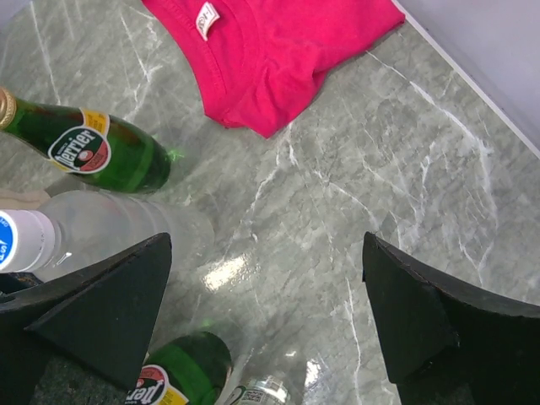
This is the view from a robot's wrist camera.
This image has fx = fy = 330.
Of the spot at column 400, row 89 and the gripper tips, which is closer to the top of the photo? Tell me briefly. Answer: The spot at column 400, row 89 is closer to the top edge than the gripper tips.
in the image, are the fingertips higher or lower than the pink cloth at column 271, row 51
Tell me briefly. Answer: In the image, the fingertips appear lower than the pink cloth at column 271, row 51.
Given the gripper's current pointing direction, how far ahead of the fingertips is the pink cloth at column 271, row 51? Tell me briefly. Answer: 25.9 cm forward.
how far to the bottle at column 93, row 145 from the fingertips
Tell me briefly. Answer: Close to 18.2 cm.
